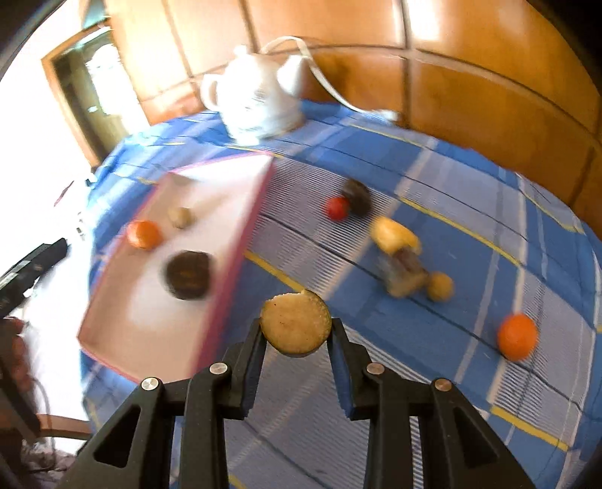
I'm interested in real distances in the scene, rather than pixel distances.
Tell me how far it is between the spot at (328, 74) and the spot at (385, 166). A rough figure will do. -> 30 cm
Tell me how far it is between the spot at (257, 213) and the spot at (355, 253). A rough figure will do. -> 12 cm
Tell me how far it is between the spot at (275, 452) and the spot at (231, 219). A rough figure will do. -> 24 cm
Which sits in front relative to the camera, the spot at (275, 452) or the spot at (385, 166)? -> The spot at (275, 452)
